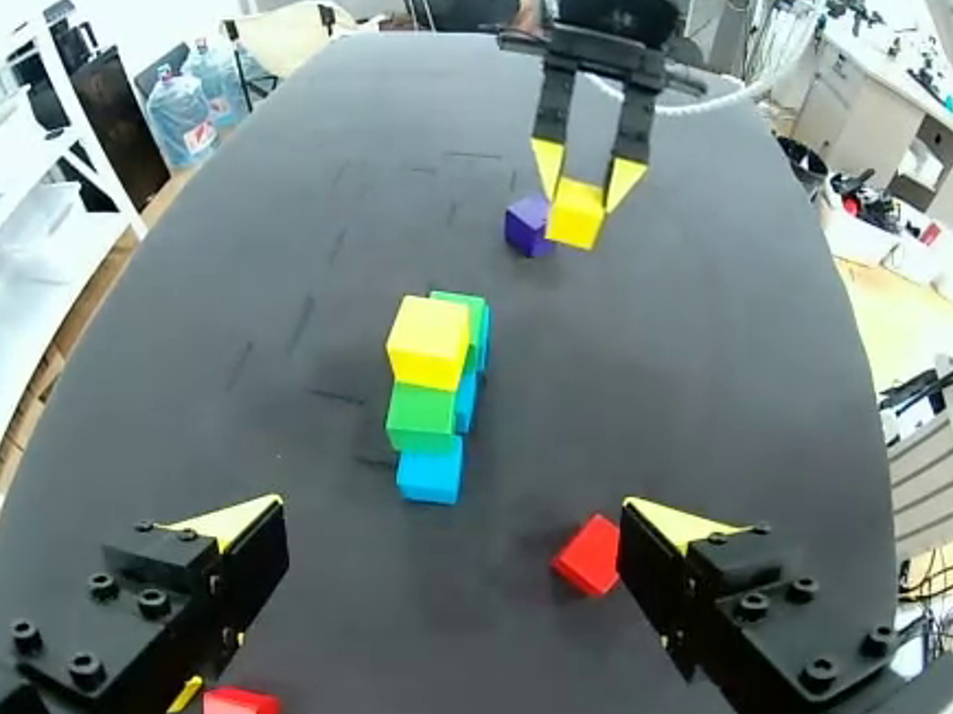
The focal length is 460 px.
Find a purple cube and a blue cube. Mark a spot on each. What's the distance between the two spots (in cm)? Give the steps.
Purple cube: at (524, 228), depth: about 32.7 cm
Blue cube: at (426, 478), depth: about 22.1 cm
Difference in the image plane: about 16.3 cm
Depth difference = 32.7 - 22.1 = 10.6 cm
Straight-line distance = sqrt(difference in the image plane^2 + depth difference^2) = sqrt(16.3^2 + 10.6^2) = 19.4 cm
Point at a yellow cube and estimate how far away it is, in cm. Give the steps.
Pixel: (426, 347)
Opposite edges: (420, 384), (435, 300)
Size in the image = sqrt((435 - 420)^2 + (384 - 300)^2) = 85 px
Physical size: about 3.9 cm
Depth = focal length * physical size / size in the image = 460 * 3.9 / 85 = 21.1 cm
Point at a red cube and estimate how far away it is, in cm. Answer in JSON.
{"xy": [588, 561], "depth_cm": 19.5}
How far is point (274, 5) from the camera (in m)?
2.342
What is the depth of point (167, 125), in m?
1.566
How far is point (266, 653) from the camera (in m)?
0.192
